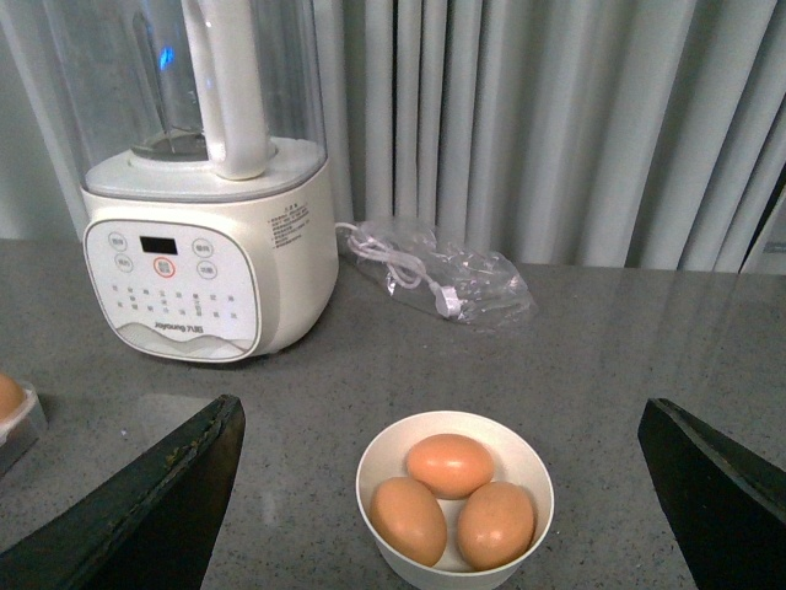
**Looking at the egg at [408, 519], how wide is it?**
5.3 centimeters.

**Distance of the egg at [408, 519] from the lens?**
28.2 centimeters.

